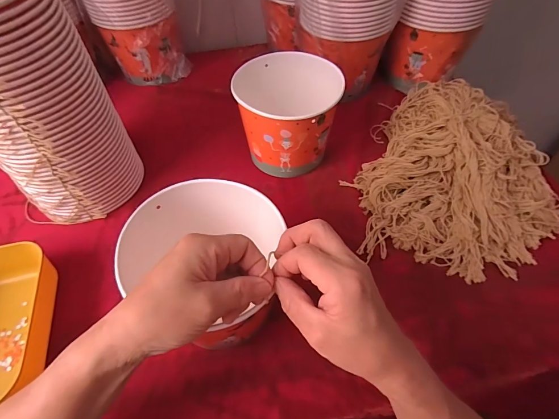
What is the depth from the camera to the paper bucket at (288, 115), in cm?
51.7
